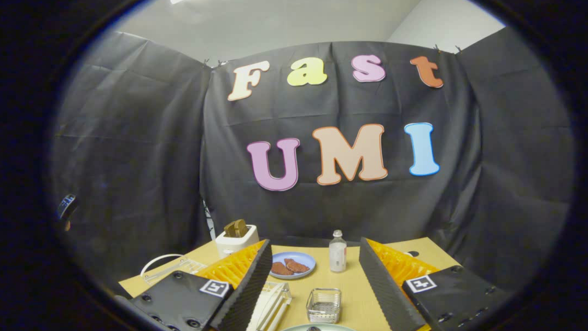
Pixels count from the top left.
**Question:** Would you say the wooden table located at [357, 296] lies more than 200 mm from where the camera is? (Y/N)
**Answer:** Y

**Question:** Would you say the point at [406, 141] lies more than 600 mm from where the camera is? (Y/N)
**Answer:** Y

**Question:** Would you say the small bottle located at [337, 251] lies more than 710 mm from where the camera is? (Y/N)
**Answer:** N

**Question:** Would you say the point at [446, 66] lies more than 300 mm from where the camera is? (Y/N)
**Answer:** Y

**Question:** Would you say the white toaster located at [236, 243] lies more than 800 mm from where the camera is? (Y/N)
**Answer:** N

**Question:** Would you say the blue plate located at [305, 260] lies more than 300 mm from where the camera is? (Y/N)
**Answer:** Y

